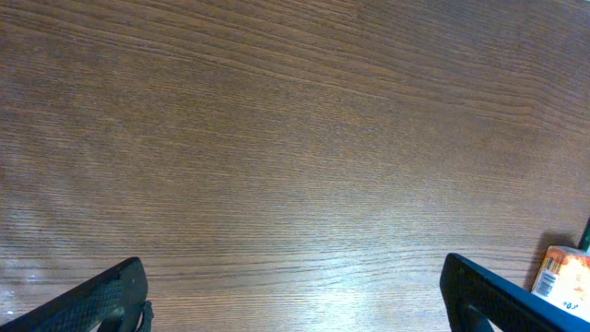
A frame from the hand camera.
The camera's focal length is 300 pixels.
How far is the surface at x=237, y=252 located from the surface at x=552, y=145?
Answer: Roughly 0.326 m
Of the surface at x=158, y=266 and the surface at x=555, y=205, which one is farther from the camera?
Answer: The surface at x=555, y=205
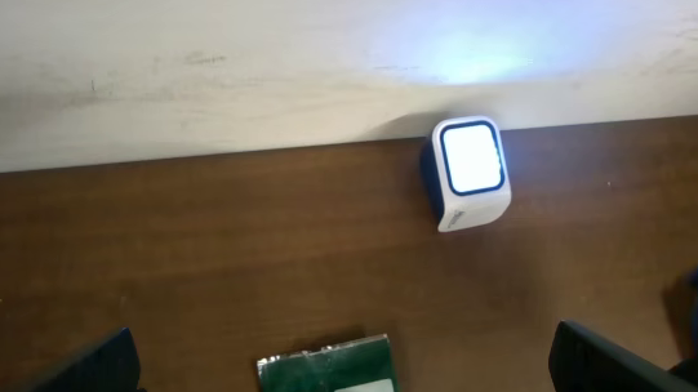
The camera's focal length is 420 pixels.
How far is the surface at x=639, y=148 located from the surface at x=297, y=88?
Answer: Roughly 0.537 m
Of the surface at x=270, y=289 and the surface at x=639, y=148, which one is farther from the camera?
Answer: The surface at x=639, y=148
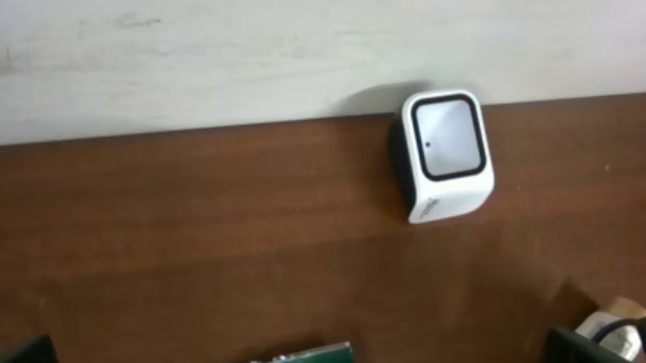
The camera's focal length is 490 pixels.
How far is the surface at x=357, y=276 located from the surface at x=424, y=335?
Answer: Roughly 0.089 m
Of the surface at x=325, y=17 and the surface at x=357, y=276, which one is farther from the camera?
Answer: The surface at x=357, y=276
